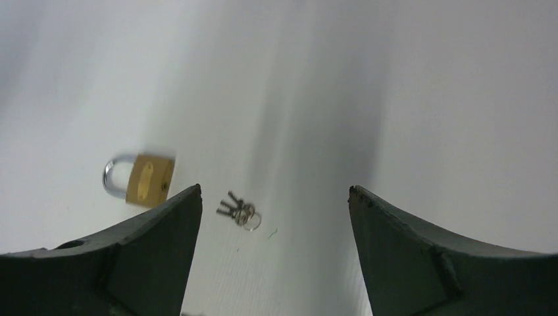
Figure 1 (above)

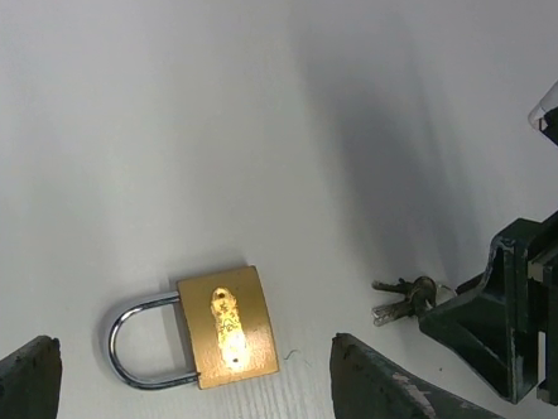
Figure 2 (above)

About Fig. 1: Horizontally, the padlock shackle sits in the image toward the left.
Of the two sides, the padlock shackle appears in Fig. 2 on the left.
